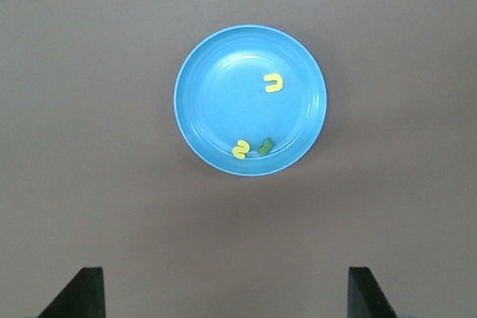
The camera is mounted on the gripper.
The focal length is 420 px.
- how far forward must the claw go to be level with the blue plate at (x=225, y=106)
Report lengths in cm. Number only.
= 39.9
- From the wrist camera, does the blue plate at (x=225, y=106) show up left or right of the gripper?
= left
